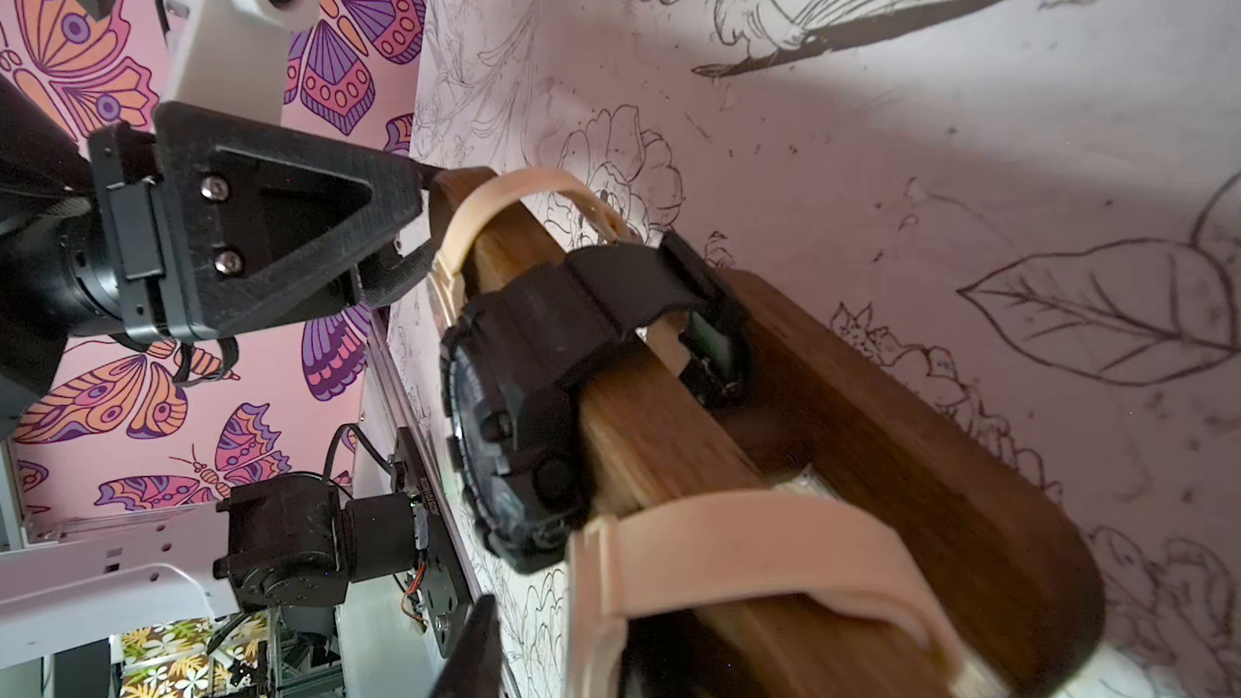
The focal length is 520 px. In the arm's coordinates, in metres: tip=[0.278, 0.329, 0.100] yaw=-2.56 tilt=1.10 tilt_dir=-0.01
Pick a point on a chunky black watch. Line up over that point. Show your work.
Chunky black watch: at (517, 396)
Where the gripper would land: (848, 538)
Error right in the picture: about -0.004 m
Error up in the picture: about 0.038 m
Picture right, in the arm's axes = (cos(yaw), sin(yaw)) = (cos(-2.56), sin(-2.56)) = (-0.836, -0.549)
Picture up, in the arm's axes = (-sin(yaw), cos(yaw)) = (0.549, -0.836)
Move = error right * picture right + error up * picture up = -0.004 * (-0.836, -0.549) + 0.038 * (0.549, -0.836) = (0.024, -0.030) m
New position = tip + move = (0.278, 0.329) + (0.024, -0.030) = (0.302, 0.299) m
Length of the move = sqrt(0.024^2 + (-0.030)^2) = 0.038 m
Lined up before moving (within 0.02 m)? 0.038 >= 0.02, so no
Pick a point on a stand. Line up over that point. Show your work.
Stand: at (675, 460)
Where the gripper would land: (848, 538)
Error right in the picture: about 0.022 m, ignoring height (the point only appears left of the landing spot because of the viewpoint)
Error up in the picture: about 0.030 m
Picture right, in the arm's axes = (cos(yaw), sin(yaw)) = (cos(-2.56), sin(-2.56)) = (-0.836, -0.549)
Picture up, in the arm's axes = (-sin(yaw), cos(yaw)) = (0.549, -0.836)
Move = error right * picture right + error up * picture up = 0.022 * (-0.836, -0.549) + 0.030 * (0.549, -0.836) = (-0.002, -0.037) m
New position = tip + move = (0.278, 0.329) + (-0.002, -0.037) = (0.276, 0.292) m
Length of the move = sqrt((-0.002)^2 + (-0.037)^2) = 0.037 m
Lined up before moving (within 0.02 m)? 0.037 >= 0.02, so no
